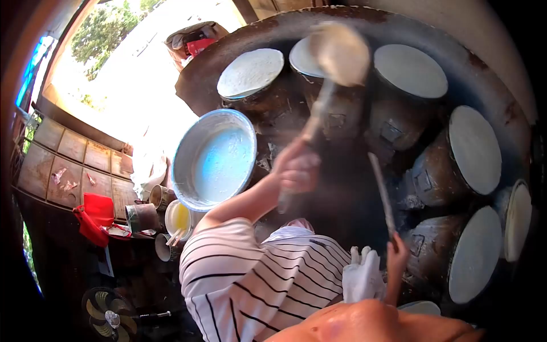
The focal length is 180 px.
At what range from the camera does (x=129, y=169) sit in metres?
1.81

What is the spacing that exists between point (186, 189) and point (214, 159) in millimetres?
240

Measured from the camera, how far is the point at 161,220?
152.7 centimetres

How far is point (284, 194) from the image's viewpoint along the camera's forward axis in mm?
317

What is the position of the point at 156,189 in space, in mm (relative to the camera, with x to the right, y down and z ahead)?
(-1315, 263, 1586)

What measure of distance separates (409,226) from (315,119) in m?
1.28

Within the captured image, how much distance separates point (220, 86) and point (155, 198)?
5.181ft

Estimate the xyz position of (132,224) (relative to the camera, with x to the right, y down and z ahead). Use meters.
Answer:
(-1.385, 0.565, 1.191)

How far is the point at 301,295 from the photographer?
15.8cm

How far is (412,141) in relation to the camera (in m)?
0.77

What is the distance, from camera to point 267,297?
135 mm

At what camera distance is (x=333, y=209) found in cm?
117.5

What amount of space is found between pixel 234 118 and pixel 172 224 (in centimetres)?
81.4

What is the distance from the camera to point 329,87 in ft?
0.81

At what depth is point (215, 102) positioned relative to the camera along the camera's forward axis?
3.989 feet

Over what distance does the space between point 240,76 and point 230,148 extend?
1.301 feet

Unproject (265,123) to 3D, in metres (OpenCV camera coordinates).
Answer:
(-0.065, -0.237, 0.979)
